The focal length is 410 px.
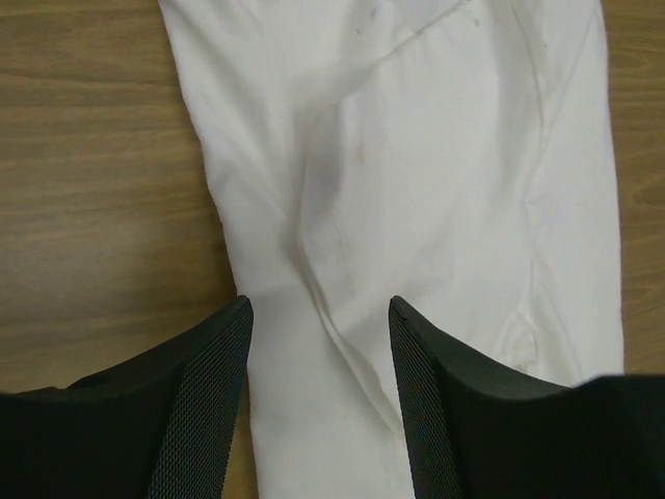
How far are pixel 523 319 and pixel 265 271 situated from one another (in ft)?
0.554

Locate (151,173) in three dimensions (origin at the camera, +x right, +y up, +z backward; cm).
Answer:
(-8.3, 3.7, -18.3)

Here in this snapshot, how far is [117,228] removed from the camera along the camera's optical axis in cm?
18.0

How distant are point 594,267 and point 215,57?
0.276 meters

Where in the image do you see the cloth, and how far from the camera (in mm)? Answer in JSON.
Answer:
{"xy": [320, 311], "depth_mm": 214}

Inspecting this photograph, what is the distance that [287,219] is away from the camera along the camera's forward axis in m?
0.205

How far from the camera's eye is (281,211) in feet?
0.669

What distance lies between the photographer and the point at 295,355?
210 mm

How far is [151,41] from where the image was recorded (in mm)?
180

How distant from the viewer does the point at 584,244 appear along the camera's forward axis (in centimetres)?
27.9

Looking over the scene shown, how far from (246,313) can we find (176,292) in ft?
0.217

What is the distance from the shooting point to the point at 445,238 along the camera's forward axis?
0.783 feet

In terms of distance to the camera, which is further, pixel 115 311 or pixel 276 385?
pixel 276 385

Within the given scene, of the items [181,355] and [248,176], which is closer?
[181,355]

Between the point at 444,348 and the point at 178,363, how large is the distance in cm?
5.9

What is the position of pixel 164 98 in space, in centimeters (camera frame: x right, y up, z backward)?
(-7.7, 7.1, -18.3)

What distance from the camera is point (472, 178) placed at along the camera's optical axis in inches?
9.59

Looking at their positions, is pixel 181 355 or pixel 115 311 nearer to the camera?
pixel 181 355
